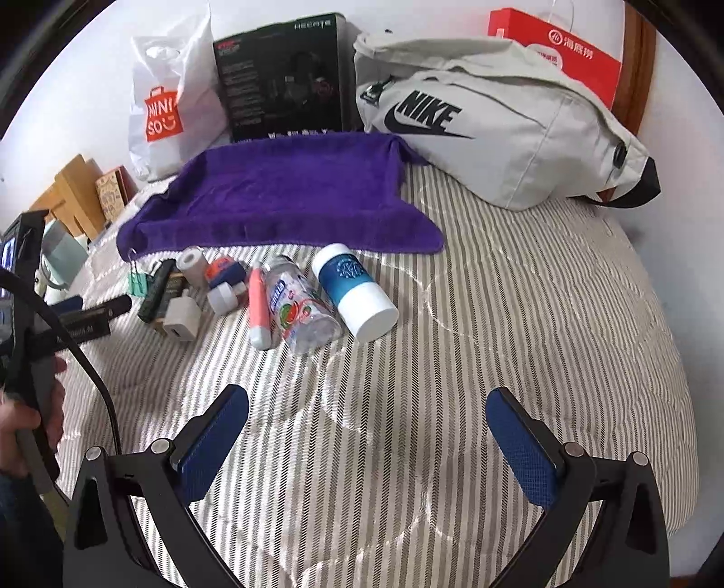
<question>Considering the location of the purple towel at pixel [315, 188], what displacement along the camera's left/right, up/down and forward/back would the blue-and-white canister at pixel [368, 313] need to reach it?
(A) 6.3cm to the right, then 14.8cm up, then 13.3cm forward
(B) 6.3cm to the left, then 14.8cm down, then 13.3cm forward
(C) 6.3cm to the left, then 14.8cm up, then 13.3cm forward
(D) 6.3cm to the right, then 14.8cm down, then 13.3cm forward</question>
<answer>(C) 6.3cm to the left, then 14.8cm up, then 13.3cm forward</answer>
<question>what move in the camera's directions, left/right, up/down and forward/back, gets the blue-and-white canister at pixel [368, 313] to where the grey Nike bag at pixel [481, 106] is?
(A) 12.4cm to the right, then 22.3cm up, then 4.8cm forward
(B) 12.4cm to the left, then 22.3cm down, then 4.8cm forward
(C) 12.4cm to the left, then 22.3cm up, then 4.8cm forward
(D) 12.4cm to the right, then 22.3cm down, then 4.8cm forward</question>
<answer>(A) 12.4cm to the right, then 22.3cm up, then 4.8cm forward</answer>
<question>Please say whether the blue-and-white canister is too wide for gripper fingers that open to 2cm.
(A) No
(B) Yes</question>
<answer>(B) Yes</answer>
